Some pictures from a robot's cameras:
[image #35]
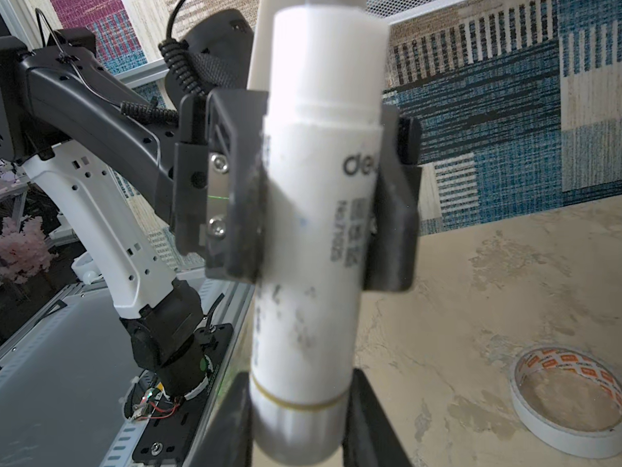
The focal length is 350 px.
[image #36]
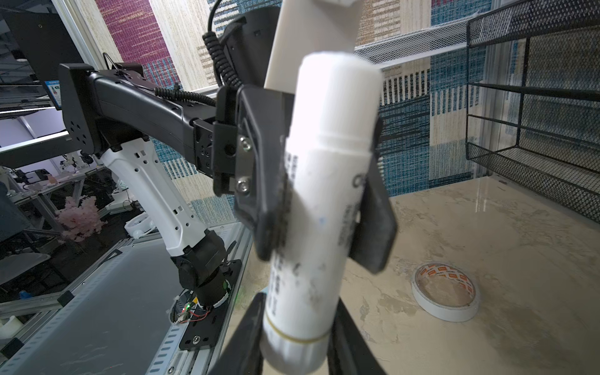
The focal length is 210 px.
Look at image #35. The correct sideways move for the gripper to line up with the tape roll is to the right.
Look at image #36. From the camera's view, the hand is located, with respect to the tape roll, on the left.
